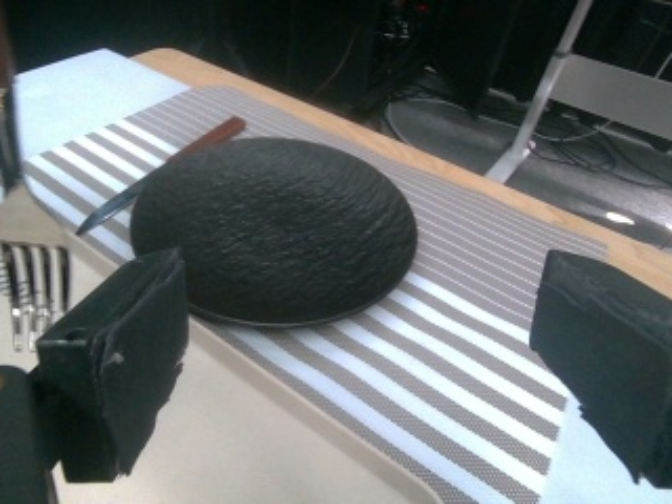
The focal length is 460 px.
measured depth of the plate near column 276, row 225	35.0 cm
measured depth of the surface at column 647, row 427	6.8 cm
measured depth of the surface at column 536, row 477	24.6 cm
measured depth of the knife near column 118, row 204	35.4 cm
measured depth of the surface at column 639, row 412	6.9 cm
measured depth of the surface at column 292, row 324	26.6 cm
